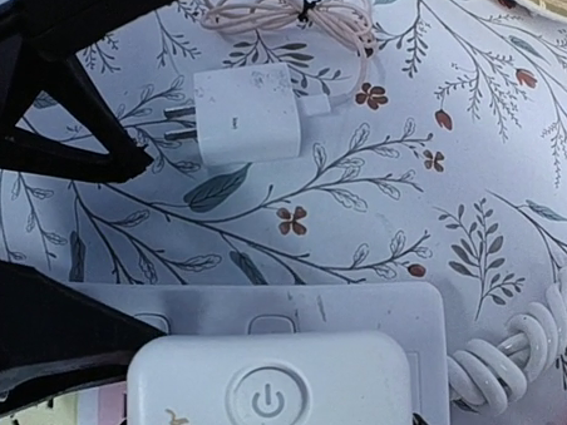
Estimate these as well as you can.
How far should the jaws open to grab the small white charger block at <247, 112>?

Probably around 4.2 centimetres.

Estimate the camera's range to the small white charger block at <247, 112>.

Estimated at 17.0 centimetres.

